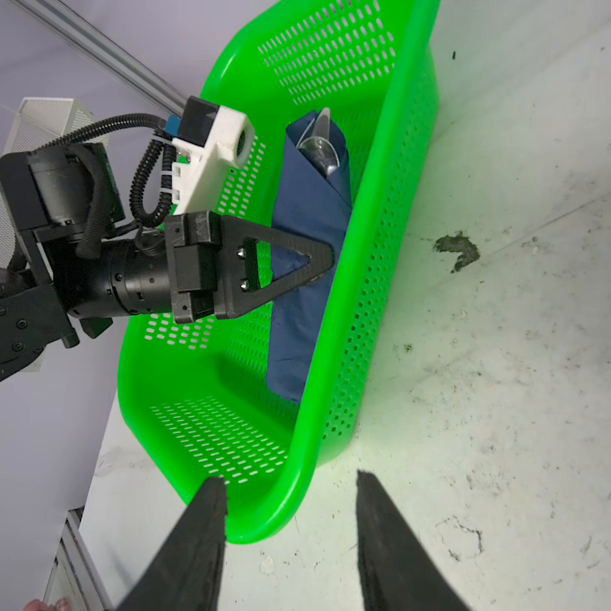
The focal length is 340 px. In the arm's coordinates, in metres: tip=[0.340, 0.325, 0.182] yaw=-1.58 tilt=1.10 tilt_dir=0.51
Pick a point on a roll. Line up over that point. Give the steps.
Roll: pixel (304, 328)
Where the gripper would land: (476, 472)
Error right in the picture ≈ -0.081 m
Error up in the picture ≈ 0.089 m
Picture right, in the arm's axes = (cos(yaw), sin(yaw)) = (cos(-1.58), sin(-1.58)) = (-0.009, -1.000)
Picture up, in the arm's axes = (-sin(yaw), cos(yaw)) = (1.000, -0.009)
Move = error right × picture right + error up × picture up = -0.081 × (-0.009, -1.000) + 0.089 × (1.000, -0.009) = (0.090, 0.080) m
New position = tip + move = (0.340, 0.325) + (0.090, 0.080) = (0.430, 0.405) m
Length of the move = √(0.090² + 0.080²) = 0.120 m
Lined up before moving (within 0.02 m)? 0.120 ≥ 0.02, so no
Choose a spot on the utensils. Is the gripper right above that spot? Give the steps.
Utensils: pixel (324, 142)
Where the gripper would land: (476, 472)
Error right in the picture ≈ -0.032 m
Error up in the picture ≈ 0.202 m
Picture right, in the arm's axes = (cos(yaw), sin(yaw)) = (cos(-1.58), sin(-1.58)) = (-0.009, -1.000)
Picture up, in the arm's axes = (-sin(yaw), cos(yaw)) = (1.000, -0.009)
Move = error right × picture right + error up × picture up = -0.032 × (-0.009, -1.000) + 0.202 × (1.000, -0.009) = (0.202, 0.030) m
New position = tip + move = (0.340, 0.325) + (0.202, 0.030) = (0.542, 0.355) m
Length of the move = √(0.202² + 0.030²) = 0.204 m
Lined up (within 0.02 m)? 0.204 ≥ 0.02, so no
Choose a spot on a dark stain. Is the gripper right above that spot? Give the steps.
Dark stain: pixel (455, 249)
Where the gripper would land: (476, 472)
Error right in the picture ≈ 0.016 m (measured in the arm's xy plane; from this camera angle, the point appears left of the landing spot)
Error up in the picture ≈ 0.133 m
Picture right, in the arm's axes = (cos(yaw), sin(yaw)) = (cos(-1.58), sin(-1.58)) = (-0.009, -1.000)
Picture up, in the arm's axes = (-sin(yaw), cos(yaw)) = (1.000, -0.009)
Move = error right × picture right + error up × picture up = 0.016 × (-0.009, -1.000) + 0.133 × (1.000, -0.009) = (0.133, -0.017) m
New position = tip + move = (0.340, 0.325) + (0.133, -0.017) = (0.473, 0.308) m
Length of the move = √(0.133² + (-0.017)²) = 0.134 m
Lined up (within 0.02 m)? 0.134 ≥ 0.02, so no
